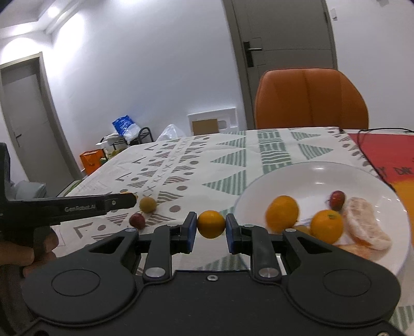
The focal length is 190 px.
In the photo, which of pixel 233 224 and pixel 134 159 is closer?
pixel 233 224

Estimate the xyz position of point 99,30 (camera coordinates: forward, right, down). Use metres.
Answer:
(1.422, -1.253, -1.552)

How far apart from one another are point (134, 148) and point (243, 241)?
1.971ft

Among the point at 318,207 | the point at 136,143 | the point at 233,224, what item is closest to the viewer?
the point at 233,224

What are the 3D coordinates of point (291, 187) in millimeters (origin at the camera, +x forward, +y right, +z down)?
(247, 107, 22)

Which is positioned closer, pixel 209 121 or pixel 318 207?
pixel 318 207

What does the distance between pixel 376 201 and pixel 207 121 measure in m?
1.648

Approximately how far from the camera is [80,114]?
2027mm

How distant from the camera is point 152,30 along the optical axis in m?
1.396

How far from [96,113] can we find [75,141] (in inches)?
26.99

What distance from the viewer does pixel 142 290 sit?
0.155 feet

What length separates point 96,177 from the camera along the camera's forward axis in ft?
1.518

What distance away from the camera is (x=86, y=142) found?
7.320 feet

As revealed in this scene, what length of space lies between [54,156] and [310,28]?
10.781 ft

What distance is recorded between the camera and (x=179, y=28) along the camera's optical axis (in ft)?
4.456

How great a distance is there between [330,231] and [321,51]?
5.524 ft

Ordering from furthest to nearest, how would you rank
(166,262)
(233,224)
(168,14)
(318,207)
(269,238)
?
(168,14) → (318,207) → (233,224) → (269,238) → (166,262)

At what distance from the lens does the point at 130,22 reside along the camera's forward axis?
136.2 cm

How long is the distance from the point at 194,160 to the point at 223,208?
0.581ft

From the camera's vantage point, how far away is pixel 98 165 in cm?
219.9

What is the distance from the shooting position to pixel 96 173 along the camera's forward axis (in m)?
0.493

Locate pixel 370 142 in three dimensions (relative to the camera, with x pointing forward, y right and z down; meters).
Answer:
(0.342, 0.373, -0.066)
